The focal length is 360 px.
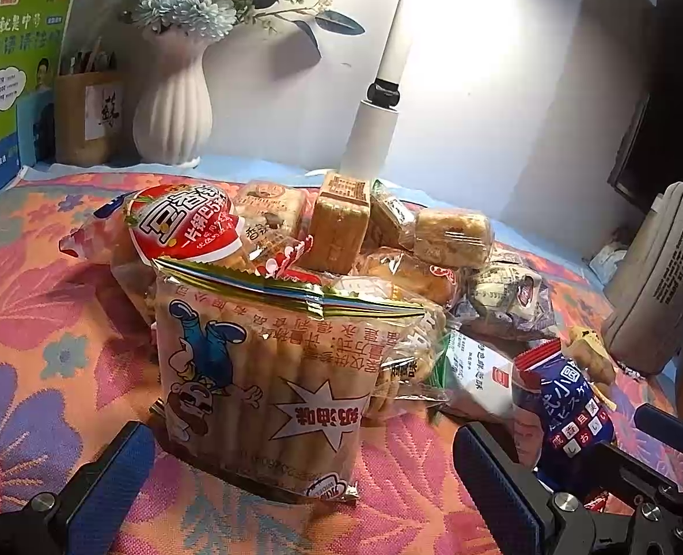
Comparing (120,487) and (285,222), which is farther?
(285,222)

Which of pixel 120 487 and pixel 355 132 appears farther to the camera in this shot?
pixel 355 132

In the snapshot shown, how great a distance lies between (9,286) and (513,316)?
34.9cm

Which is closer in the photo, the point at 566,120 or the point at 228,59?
the point at 228,59

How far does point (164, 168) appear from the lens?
32.0 cm

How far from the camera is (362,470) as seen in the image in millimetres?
141

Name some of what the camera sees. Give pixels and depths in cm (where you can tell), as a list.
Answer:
- brown pen holder [90, 118]: 31.7 cm
- back stand upright books [9, 95]
- white lamp post [383, 89]: 36.1 cm

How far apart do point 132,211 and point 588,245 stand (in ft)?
2.399

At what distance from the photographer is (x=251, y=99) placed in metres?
0.416

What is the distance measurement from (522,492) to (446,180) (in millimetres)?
496

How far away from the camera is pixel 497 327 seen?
0.778 feet

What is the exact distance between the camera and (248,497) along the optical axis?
116 millimetres

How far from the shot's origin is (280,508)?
0.382 feet

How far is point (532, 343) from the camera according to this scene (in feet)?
0.835

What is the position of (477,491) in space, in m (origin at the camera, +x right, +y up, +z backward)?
(0.044, -0.063, -0.088)

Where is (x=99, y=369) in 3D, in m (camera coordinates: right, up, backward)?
(-0.116, -0.042, -0.137)

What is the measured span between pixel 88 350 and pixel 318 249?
159 millimetres

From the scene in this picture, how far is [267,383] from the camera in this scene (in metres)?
0.106
